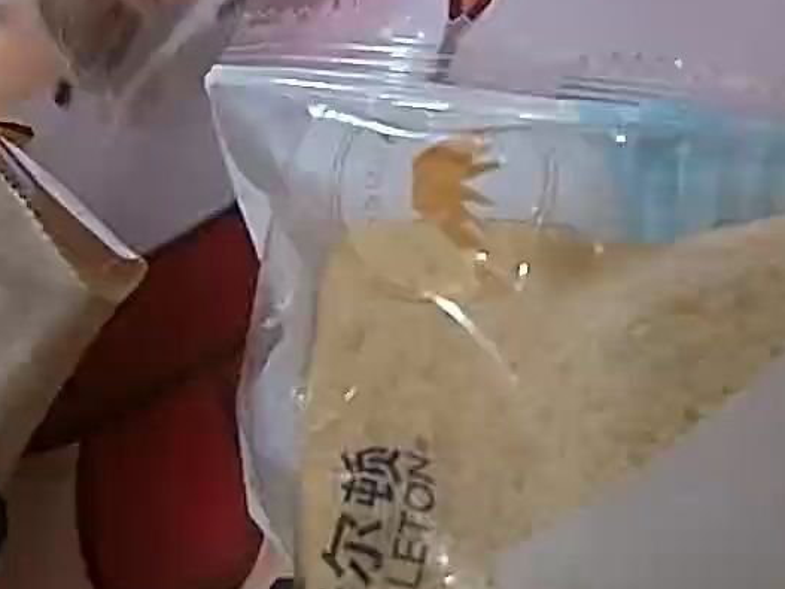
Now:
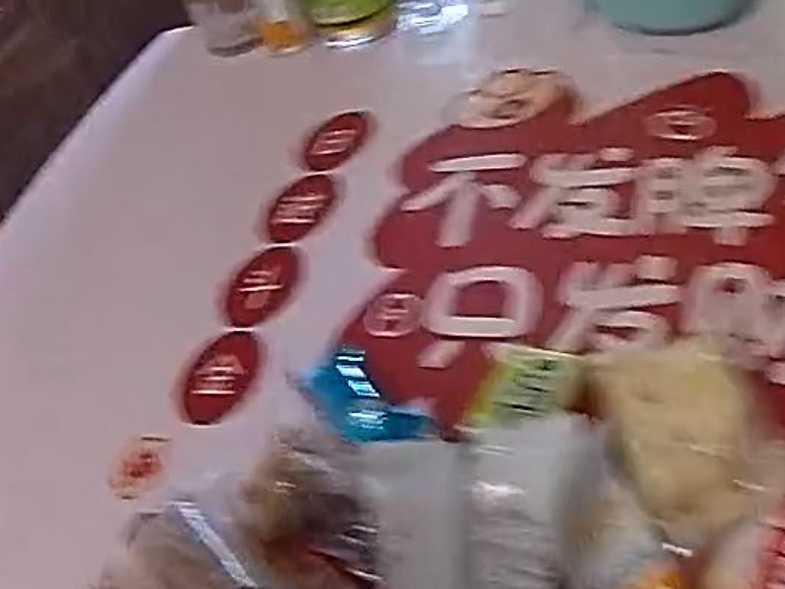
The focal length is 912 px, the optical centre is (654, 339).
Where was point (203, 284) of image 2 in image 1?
out of view
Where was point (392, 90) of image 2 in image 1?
out of view
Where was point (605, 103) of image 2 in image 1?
out of view
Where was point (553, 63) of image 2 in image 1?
out of view
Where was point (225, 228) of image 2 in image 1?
out of view
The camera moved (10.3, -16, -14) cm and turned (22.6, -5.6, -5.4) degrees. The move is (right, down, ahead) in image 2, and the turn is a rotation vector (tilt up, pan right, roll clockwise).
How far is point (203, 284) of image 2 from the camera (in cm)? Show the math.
In image 1: out of view, so can't triangulate
Depth by eye: about 51.4 cm
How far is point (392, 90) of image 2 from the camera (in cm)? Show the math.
In image 1: out of view, so can't triangulate
Depth by eye: about 62.0 cm
